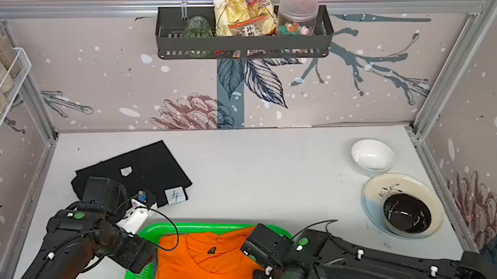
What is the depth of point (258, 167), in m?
1.141
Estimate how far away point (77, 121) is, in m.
1.247
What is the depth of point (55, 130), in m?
1.265
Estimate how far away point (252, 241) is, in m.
0.676
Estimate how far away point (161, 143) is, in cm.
120.0
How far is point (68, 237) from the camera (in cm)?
56.4
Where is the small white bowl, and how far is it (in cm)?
(370, 154), 112.7 cm
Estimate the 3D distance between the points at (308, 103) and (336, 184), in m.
0.290
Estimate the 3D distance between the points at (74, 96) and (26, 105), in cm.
13.8
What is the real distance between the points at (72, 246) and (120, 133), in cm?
73.8
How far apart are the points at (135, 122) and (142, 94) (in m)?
0.110
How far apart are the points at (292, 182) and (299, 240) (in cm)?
48.1
